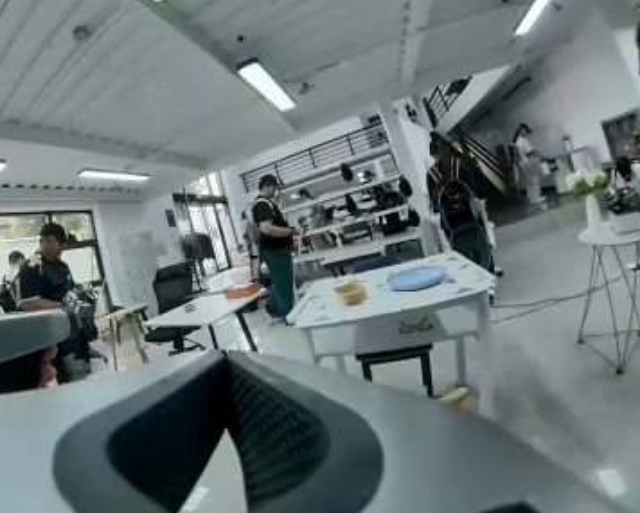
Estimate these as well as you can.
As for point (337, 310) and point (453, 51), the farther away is point (453, 51).
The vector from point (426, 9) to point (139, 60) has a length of 8.7 feet.
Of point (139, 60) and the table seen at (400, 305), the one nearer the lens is the table seen at (400, 305).
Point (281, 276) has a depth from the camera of 10.6 feet.
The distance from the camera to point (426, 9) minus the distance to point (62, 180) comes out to -3.1 feet.
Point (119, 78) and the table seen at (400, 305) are 8.9 feet apart.
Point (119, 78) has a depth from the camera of 5.3 feet.
